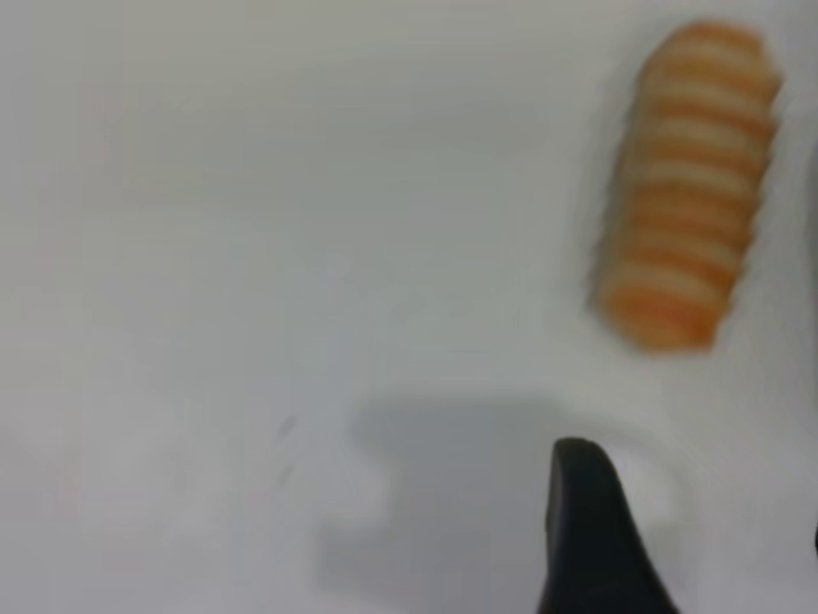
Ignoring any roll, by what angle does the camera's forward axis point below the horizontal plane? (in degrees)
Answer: around 77°
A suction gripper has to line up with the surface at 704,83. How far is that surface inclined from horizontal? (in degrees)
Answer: around 6°
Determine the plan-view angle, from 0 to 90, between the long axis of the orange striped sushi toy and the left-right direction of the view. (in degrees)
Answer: around 74°
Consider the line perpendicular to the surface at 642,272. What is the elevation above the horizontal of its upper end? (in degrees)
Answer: around 65°
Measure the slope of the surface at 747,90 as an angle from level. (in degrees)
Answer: around 20°
